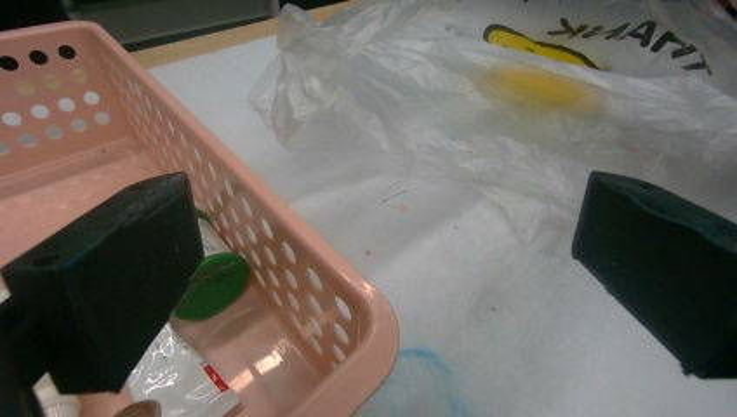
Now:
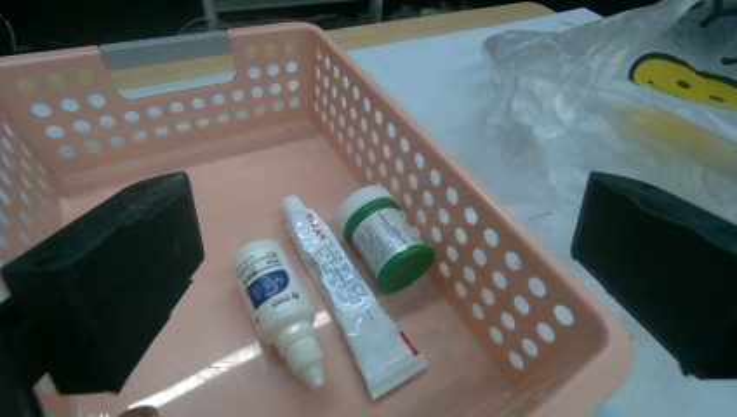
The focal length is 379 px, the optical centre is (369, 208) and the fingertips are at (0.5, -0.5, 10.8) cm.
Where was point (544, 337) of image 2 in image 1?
[342, 339]
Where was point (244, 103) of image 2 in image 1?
[25, 127]
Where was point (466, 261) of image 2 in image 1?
[266, 264]
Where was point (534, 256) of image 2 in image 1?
[299, 243]
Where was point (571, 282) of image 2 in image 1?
[334, 266]
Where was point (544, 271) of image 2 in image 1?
[311, 260]
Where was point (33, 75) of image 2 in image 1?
out of view
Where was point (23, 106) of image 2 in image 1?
out of view
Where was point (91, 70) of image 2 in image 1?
out of view
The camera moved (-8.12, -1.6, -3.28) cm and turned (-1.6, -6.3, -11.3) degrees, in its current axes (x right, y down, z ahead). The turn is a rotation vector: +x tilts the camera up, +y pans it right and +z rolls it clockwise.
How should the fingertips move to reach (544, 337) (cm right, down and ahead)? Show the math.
Same point in image 1: (342, 339)
Lens distortion: small
With the camera's turn undone = (342, 339) rotated by (1.6, 6.3, 11.3) degrees = (360, 323)
Disparity in x = 360 - 544 = -184 px
Pixels from centre = 360 - 369 = -9 px
Depth = (focal length * move right - pixels from centre * move ahead) / disparity = (379 * (-8.12) - (-9) * (-3.28)) / (-184) = (-3077.48 - 29.52) / (-184) = -3107 / (-184) = 16.9 cm
Right of the camera = (x - centre x) * depth / focal length = (544 - 369) * 16.9 / 379 = 7.8 cm
Down from the camera = (y - centre y) * depth / focal length = (337 - 208) * 16.9 / 379 = 5.8 cm
Offset = (right, down, depth) - fingertips = (7.8, 5.8, 16.9) - (0.5, -0.5, 10.8) = (7.3, 6.3, 6.1) cm
Between the fingers? no
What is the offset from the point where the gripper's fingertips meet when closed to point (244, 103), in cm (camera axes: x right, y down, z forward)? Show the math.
Same point in image 1: (25, 127)
Lens distortion: small
With the camera's turn undone = (25, 127) rotated by (1.6, 6.3, 11.3) degrees = (113, 66)
Disparity in x = 113 - 244 = -131 px
Pixels from centre = 113 - 369 = -256 px
Depth = (focal length * move right - pixels from centre * move ahead) / disparity = (379 * (-8.12) - (-256) * (-3.28)) / (-131) = (-3077.48 - 839.68) / (-131) = -3917.16 / (-131) = 29.9 cm
Right of the camera = (x - centre x) * depth / focal length = (244 - 369) * 29.9 / 379 = -9.9 cm
Down from the camera = (y - centre y) * depth / focal length = (103 - 208) * 29.9 / 379 = -8.3 cm
Offset = (right, down, depth) - fingertips = (-9.9, -8.3, 29.9) - (0.5, -0.5, 10.8) = (-10.4, -7.8, 19.1) cm
Between the fingers? no
